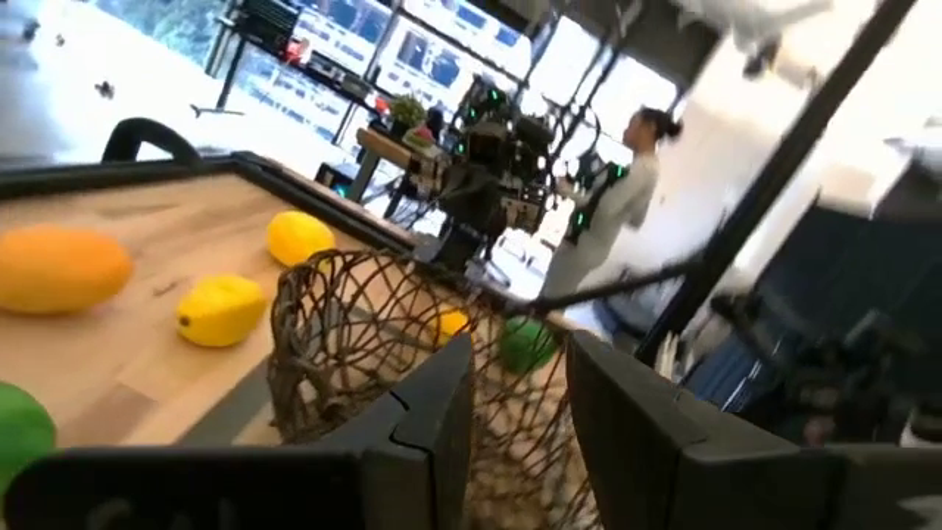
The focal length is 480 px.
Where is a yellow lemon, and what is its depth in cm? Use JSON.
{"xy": [299, 233], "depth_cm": 53.2}
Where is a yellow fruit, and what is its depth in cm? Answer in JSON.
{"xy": [66, 265], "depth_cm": 29.9}
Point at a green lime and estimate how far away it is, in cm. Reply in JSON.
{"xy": [527, 346], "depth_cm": 59.8}
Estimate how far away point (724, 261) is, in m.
0.76
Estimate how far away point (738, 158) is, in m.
4.18
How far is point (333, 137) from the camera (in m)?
4.45
